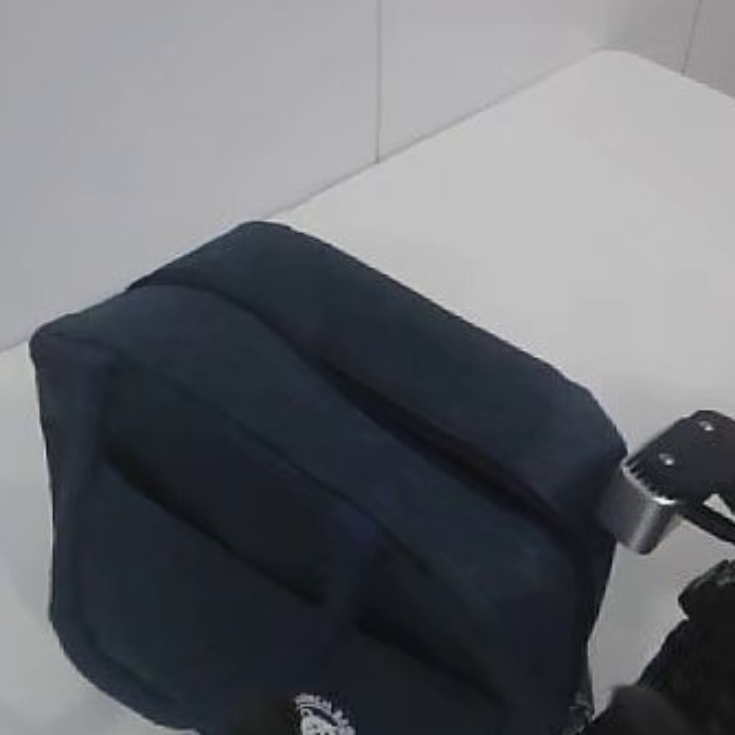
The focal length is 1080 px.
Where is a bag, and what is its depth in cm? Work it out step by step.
Location: (321, 470)
Edges: (32, 338), (583, 694)
Size in the image = √((583 - 32)² + (694 - 338)²) = 656 px
Real size ≈ 21.7 cm
Distance = focal length × real size / size in the image = 1080 × 21.7 / 656 = 35.7 cm
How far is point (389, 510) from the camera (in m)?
0.324
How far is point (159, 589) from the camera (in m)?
0.386
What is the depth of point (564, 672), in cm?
34.9
